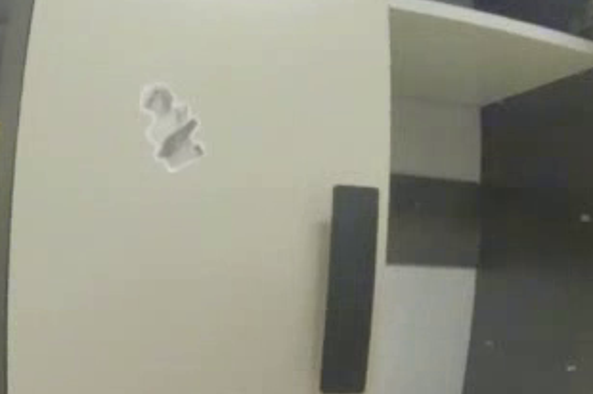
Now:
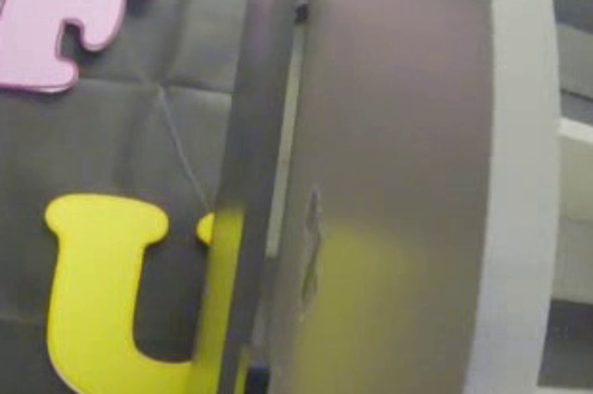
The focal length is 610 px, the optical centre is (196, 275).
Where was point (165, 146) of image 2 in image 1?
hidden
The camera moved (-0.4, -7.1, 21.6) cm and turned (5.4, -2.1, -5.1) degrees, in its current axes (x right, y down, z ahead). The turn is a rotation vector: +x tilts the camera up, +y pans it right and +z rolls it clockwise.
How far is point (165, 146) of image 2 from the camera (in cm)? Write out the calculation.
Match in image 1: hidden, so can't triangulate
Estimated depth: about 60.3 cm
